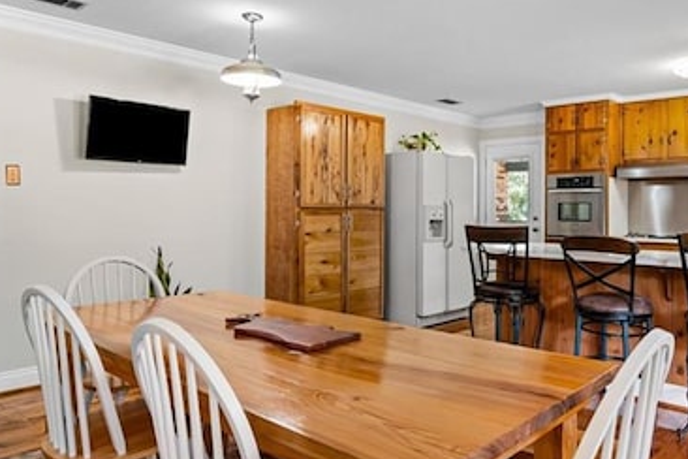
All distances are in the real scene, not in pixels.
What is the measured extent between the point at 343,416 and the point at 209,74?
391cm

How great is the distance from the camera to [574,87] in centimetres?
533

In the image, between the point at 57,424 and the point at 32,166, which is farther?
the point at 32,166

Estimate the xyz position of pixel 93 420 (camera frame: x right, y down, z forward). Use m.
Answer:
(-0.86, 0.66, 2.08)

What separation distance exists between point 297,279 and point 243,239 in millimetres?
583

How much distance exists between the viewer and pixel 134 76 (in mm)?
4223

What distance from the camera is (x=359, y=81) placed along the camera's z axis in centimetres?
533

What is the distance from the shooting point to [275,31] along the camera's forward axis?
12.6 ft

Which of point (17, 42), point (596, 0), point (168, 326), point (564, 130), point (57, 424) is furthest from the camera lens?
point (564, 130)

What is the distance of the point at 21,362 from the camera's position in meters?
3.83

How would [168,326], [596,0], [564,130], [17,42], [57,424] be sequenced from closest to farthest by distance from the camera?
[168,326] < [57,424] < [596,0] < [17,42] < [564,130]

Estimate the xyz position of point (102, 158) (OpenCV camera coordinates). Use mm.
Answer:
(-1637, -490, 4062)

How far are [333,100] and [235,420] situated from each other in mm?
4696

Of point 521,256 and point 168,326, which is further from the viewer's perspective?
point 521,256

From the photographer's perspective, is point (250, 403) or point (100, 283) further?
point (100, 283)

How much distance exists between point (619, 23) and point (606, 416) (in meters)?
3.30

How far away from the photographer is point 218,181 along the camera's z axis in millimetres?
4699

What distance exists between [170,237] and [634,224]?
4.60 metres

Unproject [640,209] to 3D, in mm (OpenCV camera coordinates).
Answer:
(3149, -211, 5719)

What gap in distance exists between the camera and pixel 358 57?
4474 mm

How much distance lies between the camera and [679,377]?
314cm

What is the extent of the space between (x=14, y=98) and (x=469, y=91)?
153 inches

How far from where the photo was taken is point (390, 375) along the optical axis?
4.98 feet
